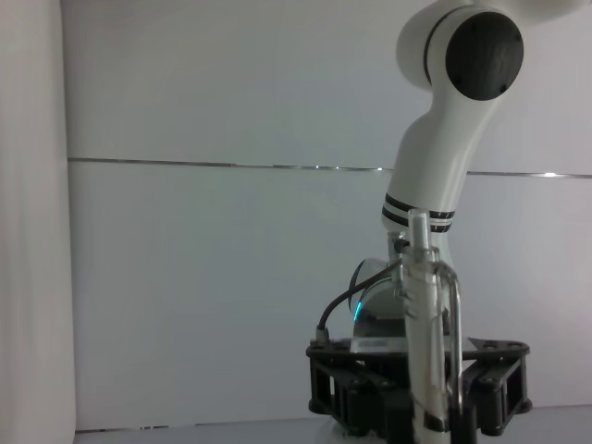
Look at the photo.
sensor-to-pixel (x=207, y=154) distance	30.5 in
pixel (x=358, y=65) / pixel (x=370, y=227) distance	9.2 in
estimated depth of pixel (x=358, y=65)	30.8 in
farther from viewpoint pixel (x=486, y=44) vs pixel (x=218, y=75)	Pixel (x=218, y=75)
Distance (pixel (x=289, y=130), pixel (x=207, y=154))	4.7 in
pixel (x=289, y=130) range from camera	31.0 in
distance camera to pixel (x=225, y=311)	32.7 in
